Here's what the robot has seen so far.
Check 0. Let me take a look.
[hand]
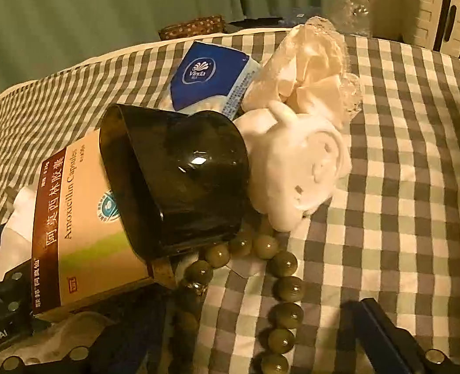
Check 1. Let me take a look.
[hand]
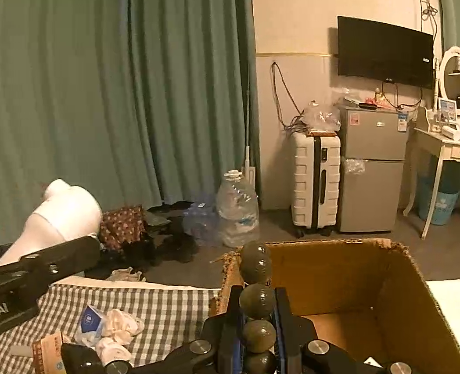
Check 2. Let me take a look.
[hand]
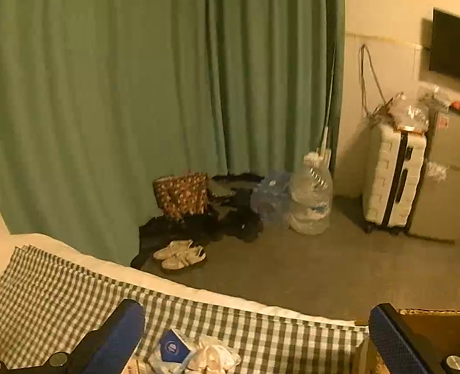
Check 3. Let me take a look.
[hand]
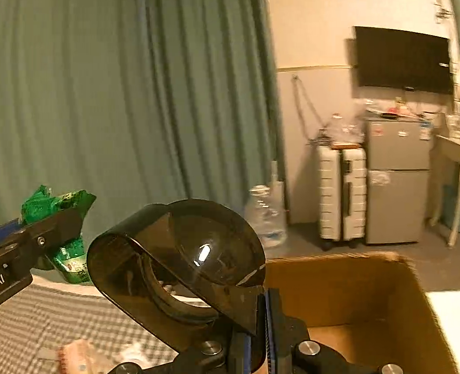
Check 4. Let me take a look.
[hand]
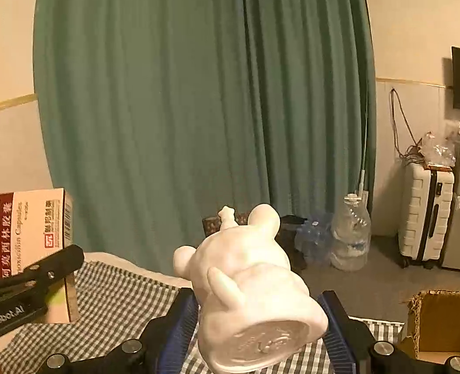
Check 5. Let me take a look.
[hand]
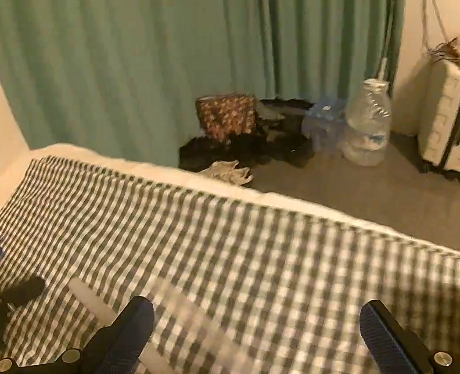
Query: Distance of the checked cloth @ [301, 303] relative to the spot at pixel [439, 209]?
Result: 48.8 inches
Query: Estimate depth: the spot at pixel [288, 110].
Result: 73.0 inches
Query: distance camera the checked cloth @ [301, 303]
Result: 9.6 inches
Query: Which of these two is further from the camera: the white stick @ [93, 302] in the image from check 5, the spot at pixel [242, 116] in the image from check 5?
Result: the spot at pixel [242, 116] in the image from check 5
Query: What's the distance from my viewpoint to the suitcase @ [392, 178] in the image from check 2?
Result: 50.2 inches
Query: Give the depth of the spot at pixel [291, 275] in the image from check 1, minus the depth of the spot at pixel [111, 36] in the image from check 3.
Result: -45.3 inches
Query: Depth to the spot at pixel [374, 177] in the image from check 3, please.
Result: 54.5 inches
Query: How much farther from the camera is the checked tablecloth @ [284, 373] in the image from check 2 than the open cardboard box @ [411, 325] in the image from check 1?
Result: 2.6 inches
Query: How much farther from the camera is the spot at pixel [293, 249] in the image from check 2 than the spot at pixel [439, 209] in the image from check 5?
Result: 14.0 inches
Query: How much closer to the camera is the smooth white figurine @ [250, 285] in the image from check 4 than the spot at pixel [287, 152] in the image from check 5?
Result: 51.5 inches
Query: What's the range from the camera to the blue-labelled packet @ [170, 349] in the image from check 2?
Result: 12.6 inches
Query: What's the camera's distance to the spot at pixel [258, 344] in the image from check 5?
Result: 8.7 inches
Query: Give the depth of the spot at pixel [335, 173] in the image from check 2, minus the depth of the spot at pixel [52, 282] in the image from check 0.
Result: 67.6 inches
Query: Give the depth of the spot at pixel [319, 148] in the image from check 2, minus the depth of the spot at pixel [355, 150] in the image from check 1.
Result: 15.3 inches
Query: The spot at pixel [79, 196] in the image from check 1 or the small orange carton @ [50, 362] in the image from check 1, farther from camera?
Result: the small orange carton @ [50, 362] in the image from check 1
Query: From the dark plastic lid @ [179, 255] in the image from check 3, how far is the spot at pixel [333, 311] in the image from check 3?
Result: 13.6 inches
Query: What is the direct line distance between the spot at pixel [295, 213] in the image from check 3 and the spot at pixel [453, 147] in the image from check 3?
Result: 49.5 inches
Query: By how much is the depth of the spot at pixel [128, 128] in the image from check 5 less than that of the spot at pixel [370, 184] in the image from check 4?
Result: 30.6 inches
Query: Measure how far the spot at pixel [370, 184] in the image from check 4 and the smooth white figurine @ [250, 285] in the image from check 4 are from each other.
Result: 76.6 inches
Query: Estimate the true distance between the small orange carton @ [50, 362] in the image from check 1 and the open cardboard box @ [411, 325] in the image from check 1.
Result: 20.4 inches
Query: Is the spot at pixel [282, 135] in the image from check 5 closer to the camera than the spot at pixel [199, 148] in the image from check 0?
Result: no
